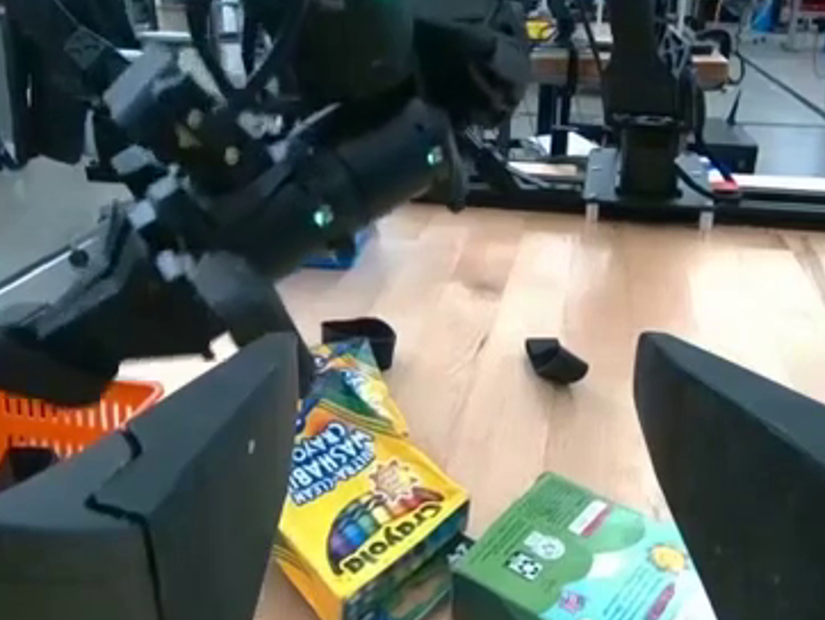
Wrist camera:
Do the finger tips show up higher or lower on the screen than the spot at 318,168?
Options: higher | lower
lower
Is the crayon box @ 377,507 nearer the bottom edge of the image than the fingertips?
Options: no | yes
yes
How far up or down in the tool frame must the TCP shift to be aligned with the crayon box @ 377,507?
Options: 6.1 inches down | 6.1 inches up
6.1 inches down
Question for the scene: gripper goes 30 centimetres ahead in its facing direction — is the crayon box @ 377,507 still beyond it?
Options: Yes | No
No
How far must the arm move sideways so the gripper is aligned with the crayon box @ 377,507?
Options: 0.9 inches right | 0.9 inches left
0.9 inches left
